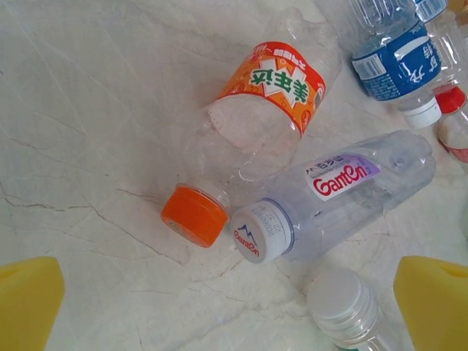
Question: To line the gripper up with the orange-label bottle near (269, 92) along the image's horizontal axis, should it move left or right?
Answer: right

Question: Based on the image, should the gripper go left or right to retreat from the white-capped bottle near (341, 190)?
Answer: left

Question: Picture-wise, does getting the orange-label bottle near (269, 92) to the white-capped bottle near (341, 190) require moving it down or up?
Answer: down

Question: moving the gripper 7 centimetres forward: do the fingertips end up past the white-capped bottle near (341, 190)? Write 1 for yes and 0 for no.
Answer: 0

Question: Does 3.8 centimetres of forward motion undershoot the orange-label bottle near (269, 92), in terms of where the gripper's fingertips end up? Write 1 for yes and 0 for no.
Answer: 1

